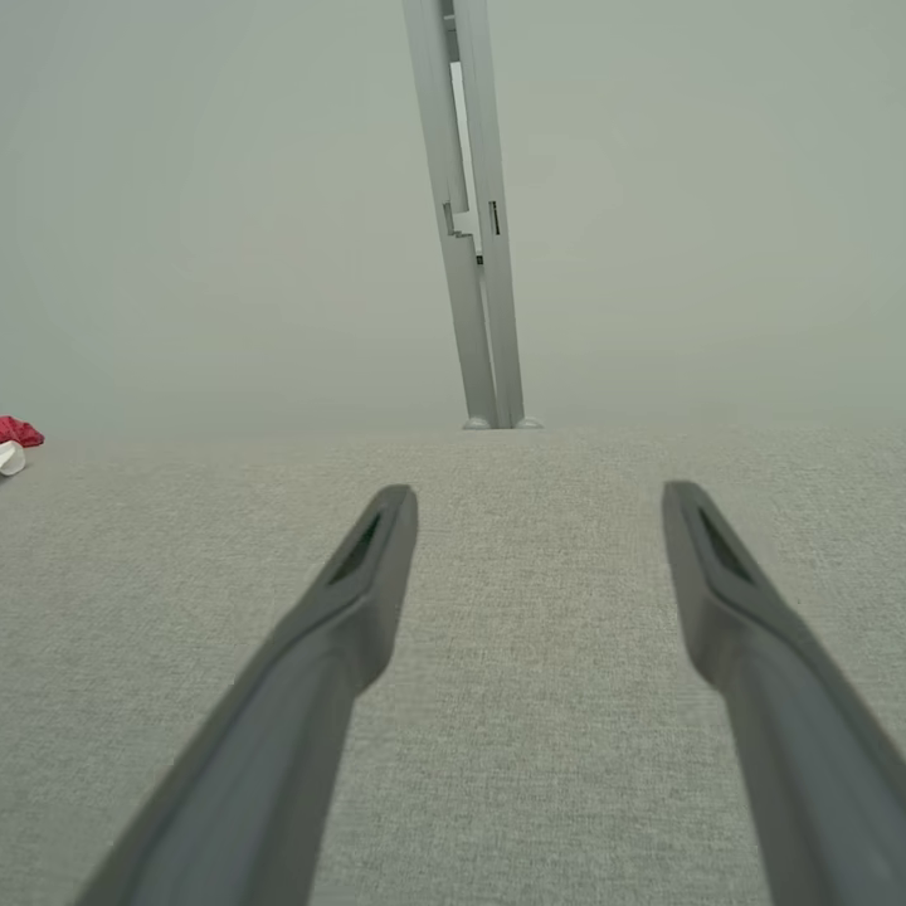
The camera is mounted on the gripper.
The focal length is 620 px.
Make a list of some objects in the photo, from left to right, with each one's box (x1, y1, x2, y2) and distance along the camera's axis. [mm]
1. gray metal post: [403, 0, 510, 429], 739 mm
2. gray metal post: [453, 0, 539, 427], 734 mm

